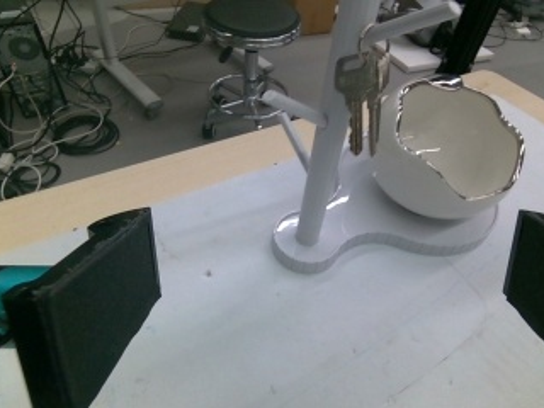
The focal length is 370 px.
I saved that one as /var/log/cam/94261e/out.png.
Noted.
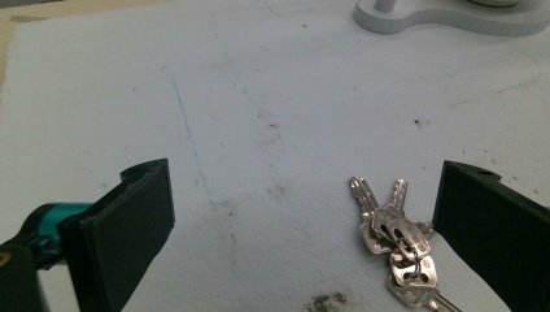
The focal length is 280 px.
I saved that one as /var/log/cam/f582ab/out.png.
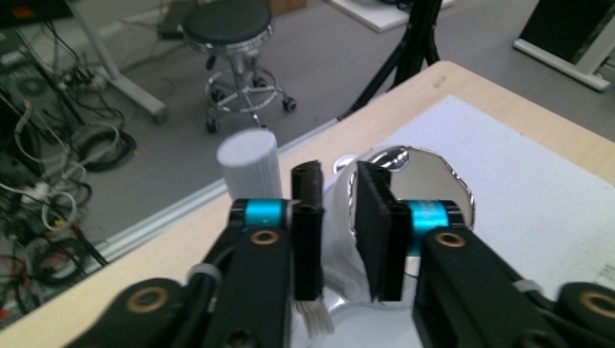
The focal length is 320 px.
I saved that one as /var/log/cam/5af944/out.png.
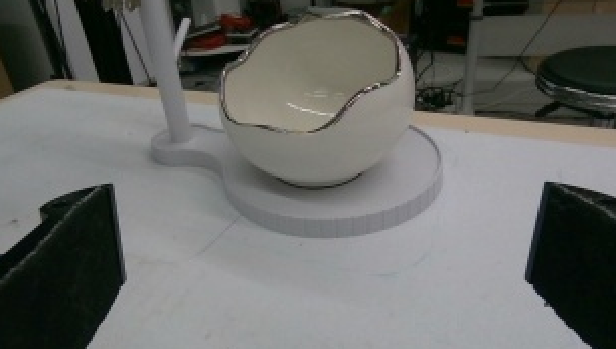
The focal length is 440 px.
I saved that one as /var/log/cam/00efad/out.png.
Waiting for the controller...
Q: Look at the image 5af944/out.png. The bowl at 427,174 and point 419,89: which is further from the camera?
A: Point 419,89.
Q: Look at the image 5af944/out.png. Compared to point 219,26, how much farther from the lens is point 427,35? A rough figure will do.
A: Roughly 182 mm.
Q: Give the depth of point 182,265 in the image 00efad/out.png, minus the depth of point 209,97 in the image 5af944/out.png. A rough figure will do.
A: -1102 mm.
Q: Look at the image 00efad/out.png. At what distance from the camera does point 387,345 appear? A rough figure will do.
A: Roughly 209 mm.
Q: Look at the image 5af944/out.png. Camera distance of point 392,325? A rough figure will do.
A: Roughly 308 mm.
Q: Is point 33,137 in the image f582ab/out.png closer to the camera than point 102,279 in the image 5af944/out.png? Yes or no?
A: Yes.
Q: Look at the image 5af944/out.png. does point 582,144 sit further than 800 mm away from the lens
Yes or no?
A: No.
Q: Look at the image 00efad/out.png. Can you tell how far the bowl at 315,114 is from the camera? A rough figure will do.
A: Roughly 331 mm.
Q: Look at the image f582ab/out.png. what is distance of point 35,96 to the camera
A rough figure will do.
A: Roughly 224 mm.
